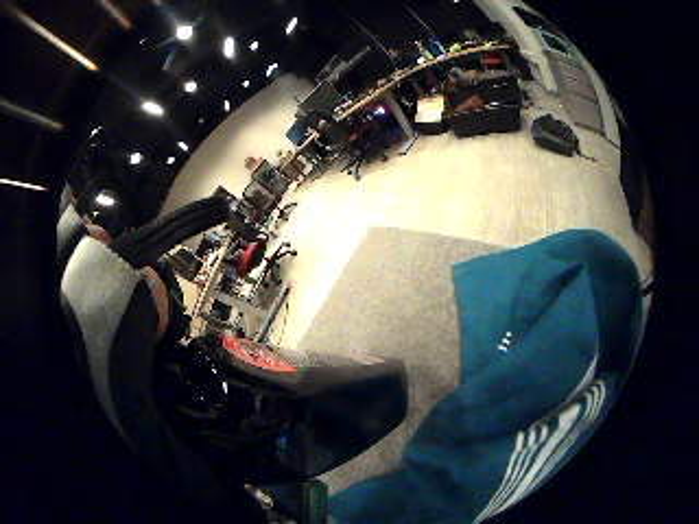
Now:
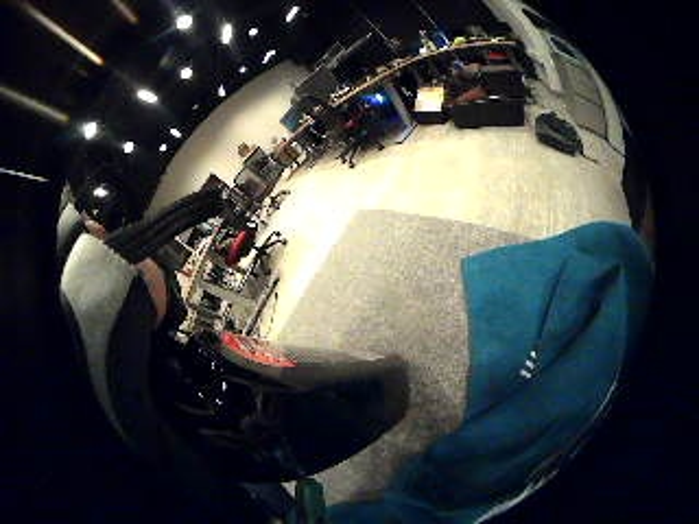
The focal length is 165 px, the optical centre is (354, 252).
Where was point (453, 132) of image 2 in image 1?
[453, 141]
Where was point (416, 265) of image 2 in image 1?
[414, 272]
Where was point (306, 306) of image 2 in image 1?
[326, 309]
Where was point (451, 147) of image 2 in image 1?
[451, 156]
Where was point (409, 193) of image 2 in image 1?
[413, 203]
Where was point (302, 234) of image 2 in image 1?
[312, 246]
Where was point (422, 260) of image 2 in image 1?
[419, 268]
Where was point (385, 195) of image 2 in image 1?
[390, 206]
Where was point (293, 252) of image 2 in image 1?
[303, 263]
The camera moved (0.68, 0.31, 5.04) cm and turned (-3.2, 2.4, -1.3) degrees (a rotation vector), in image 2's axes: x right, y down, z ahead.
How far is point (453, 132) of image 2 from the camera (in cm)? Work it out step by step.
In image 1: (453, 141)
Lens distortion: too large to triangulate
Estimated depth ≈ 100.8 cm
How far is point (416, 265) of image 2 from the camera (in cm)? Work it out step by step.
In image 1: (414, 272)
Lens distortion: small
With the camera's turn undone = (414, 272) rotated by (3.2, -2.4, 1.3) degrees = (406, 264)
Disparity in x = 406 - 416 = -10 px
Pixels from centre = 406 - 354 = 52 px
Depth = (focal length × move right - pixels from centre × move ahead) / disparity = (165 × 0.68 - 52 × 5.04) / (-10) = (112.2 - 262.08) / (-10) = -149.88 / (-10) = 15.0 cm
